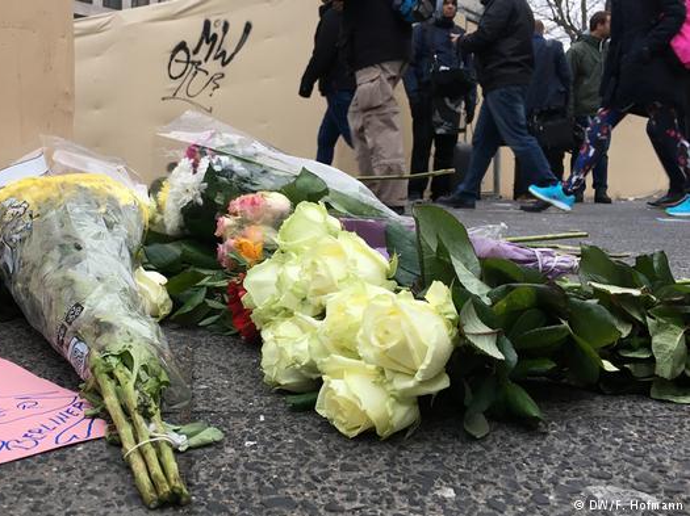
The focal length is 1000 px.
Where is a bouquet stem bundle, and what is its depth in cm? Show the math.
Location: (139, 436)
Endpoints: (97, 355), (172, 502)
Span in pixels = sqrt((172 - 97)**2 + (502 - 355)**2) = 165 px
True span ~ 13.0 cm
Depth = focal length * true span / span in pixels = 1000 * 13.0 / 165 = 78.8 cm
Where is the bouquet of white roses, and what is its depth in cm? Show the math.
Location: (348, 326)
Endpoints: (277, 236), (417, 418)
Span in pixels = sqrt((417 - 277)**2 + (418 - 236)**2) = 230 px
True span ~ 20.2 cm
Depth = focal length * true span / span in pixels = 1000 * 20.2 / 230 = 87.8 cm
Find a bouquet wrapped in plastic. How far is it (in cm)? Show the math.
Location: (87, 292)
Endpoints: (34, 168), (182, 502)
Span in pixels = sqrt((182 - 34)**2 + (502 - 168)**2) = 365 px
True span ~ 39.5 cm
Depth = focal length * true span / span in pixels = 1000 * 39.5 / 365 = 108.2 cm
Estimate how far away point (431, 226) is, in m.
0.953
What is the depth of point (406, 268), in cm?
103.5
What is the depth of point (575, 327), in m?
0.908
